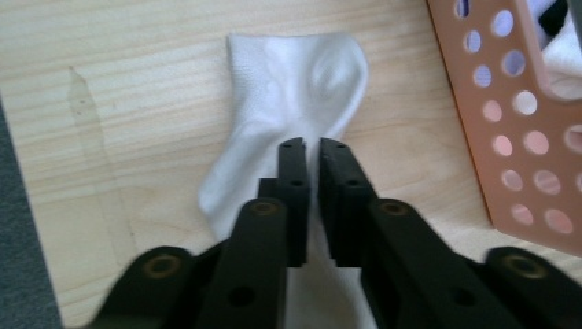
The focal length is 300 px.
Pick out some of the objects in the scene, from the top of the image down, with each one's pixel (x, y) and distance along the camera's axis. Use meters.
white cloth: [310, 88], 0.137 m
orange plastic basket: [525, 140], 0.112 m

